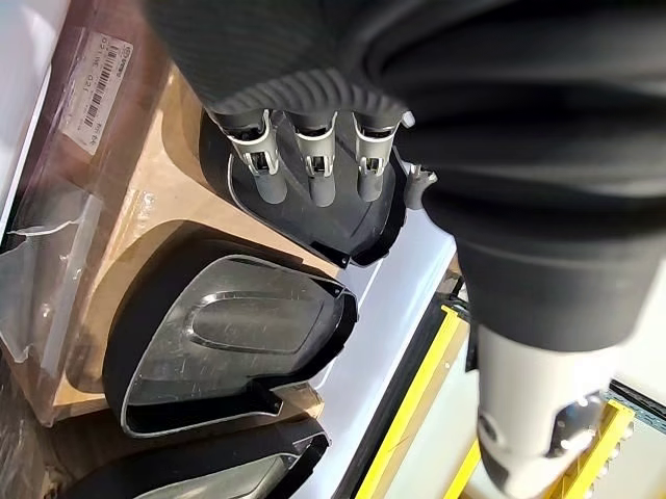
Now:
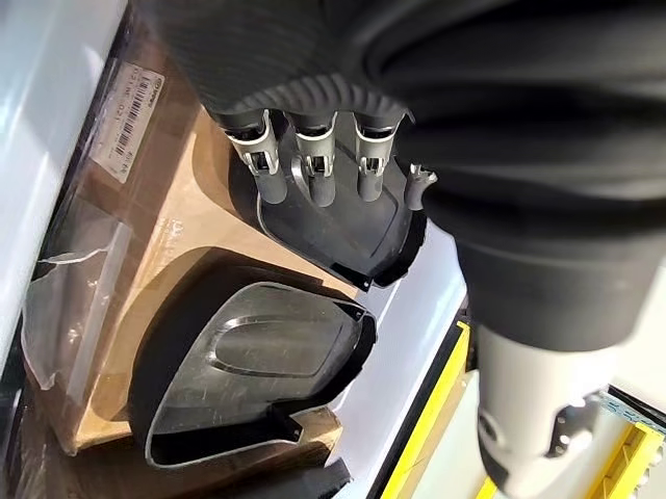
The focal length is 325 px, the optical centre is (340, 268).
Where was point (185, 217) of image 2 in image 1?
[156, 190]
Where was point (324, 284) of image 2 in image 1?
[304, 262]
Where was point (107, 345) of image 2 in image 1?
[80, 318]
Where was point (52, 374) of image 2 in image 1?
[26, 347]
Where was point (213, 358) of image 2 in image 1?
[191, 332]
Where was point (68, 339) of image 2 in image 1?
[41, 313]
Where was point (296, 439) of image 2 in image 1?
[275, 411]
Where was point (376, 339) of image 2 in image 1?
[357, 318]
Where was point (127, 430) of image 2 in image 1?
[103, 403]
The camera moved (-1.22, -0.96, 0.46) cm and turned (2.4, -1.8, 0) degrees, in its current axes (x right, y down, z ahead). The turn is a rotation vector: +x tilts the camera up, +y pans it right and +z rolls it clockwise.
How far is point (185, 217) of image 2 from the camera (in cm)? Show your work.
Match in image 1: (156, 190)
Lens distortion: small
Without the rotation = (156, 190) rotated by (-2.4, 1.8, 0) degrees = (171, 205)
Disparity in x = 171 - 185 = -14 px
Pixels from centre = 171 - 340 = -169 px
Depth = (focal length * move right - pixels from centre * move ahead) / disparity = (325 * (-1.22) - (-169) * 0.46) / (-14) = (-396.5 - (-77.74)) / (-14) = -318.76 / (-14) = 22.8 cm
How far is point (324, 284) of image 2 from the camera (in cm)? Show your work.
Match in image 1: (304, 262)
Lens distortion: small
Without the rotation = (304, 262) rotated by (-2.4, 1.8, 0) degrees = (314, 276)
Disparity in x = 314 - 324 = -10 px
Pixels from centre = 314 - 340 = -26 px
Depth = (focal length * move right - pixels from centre * move ahead) / disparity = (325 * (-1.22) - (-26) * 0.46) / (-10) = (-396.5 - (-11.96)) / (-10) = -384.54 / (-10) = 38.5 cm
